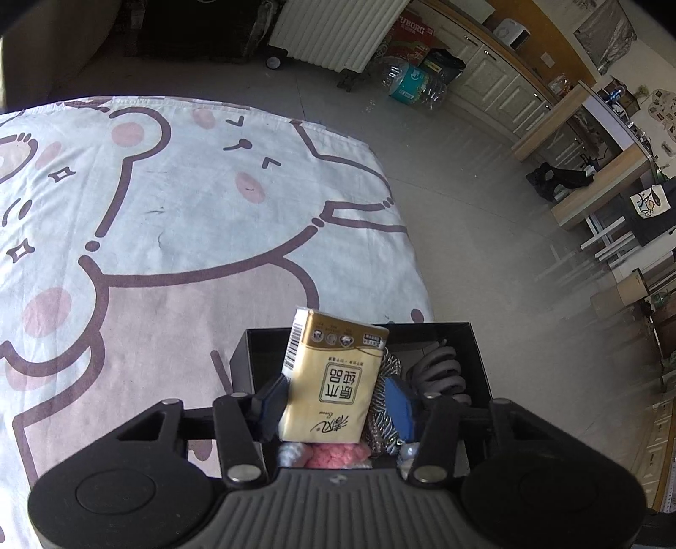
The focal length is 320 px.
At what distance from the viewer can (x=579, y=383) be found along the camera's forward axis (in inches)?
32.13

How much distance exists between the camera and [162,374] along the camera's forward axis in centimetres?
20.1

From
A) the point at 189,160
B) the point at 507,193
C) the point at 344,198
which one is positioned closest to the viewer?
the point at 189,160

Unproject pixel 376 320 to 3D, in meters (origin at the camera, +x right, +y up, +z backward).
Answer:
(0.037, -0.012, -0.311)

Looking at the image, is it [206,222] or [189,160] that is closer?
[206,222]

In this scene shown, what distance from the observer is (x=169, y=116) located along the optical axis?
30.0cm

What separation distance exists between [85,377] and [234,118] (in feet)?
1.146

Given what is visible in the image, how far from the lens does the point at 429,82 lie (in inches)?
39.19

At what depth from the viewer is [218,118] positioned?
332 millimetres

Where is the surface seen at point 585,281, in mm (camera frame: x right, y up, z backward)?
(1283, 142, -1270)

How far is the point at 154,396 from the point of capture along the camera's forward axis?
0.191m

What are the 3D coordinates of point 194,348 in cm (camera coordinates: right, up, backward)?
(-10.9, -3.0, -22.0)

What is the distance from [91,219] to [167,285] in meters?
0.110

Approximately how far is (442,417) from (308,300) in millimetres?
210

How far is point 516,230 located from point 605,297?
1023 millimetres

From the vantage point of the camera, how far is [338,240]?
334mm

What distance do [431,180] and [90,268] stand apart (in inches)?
35.41

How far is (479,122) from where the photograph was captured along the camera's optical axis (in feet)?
5.146

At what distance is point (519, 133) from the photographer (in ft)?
5.617

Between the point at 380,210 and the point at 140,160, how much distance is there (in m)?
0.300

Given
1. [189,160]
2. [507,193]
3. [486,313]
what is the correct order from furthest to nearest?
[507,193] → [486,313] → [189,160]

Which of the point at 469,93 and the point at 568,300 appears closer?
the point at 568,300

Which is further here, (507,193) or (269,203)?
(507,193)
